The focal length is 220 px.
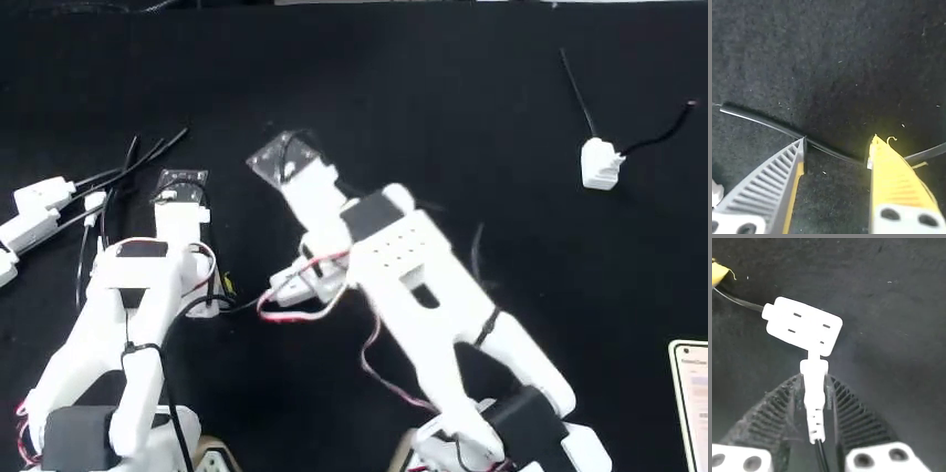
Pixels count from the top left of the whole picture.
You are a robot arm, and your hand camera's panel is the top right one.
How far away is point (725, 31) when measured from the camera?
11.2 cm

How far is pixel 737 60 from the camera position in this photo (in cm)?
11.7

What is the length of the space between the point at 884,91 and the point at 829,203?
0.080 meters

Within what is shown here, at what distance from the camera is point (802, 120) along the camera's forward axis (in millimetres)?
128

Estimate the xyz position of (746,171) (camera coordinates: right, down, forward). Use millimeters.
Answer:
(-51, 34, 139)

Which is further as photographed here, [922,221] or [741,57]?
[741,57]

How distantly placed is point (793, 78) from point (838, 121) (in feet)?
0.116

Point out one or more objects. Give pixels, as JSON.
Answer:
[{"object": "black cord", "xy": [767, 121]}]

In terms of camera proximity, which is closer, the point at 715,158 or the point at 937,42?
the point at 937,42

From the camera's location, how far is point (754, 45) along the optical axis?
0.114 meters

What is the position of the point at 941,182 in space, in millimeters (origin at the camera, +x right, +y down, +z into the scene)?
(71, 41, 141)

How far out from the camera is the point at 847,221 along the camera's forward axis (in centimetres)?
15.1

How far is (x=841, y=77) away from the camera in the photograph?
0.120 m

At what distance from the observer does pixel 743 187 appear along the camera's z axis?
87 millimetres

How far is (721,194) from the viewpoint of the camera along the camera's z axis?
0.140 meters

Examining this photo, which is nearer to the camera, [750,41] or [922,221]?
[922,221]

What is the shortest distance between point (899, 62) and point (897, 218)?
7.7 cm

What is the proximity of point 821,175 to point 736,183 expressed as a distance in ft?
0.175
